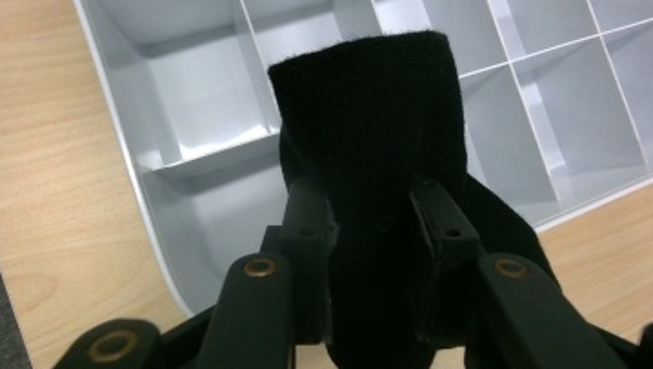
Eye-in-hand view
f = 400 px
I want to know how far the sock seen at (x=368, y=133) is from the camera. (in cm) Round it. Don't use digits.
Nine centimetres
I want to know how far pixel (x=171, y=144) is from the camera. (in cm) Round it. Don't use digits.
Twenty-one centimetres
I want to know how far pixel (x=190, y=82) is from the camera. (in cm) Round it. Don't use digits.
Twenty-two centimetres
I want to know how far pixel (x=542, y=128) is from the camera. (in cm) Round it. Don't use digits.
Twenty-seven centimetres
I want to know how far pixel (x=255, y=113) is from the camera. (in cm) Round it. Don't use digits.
Twenty-three centimetres
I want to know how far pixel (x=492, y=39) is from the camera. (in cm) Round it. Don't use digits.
Twenty-one centimetres
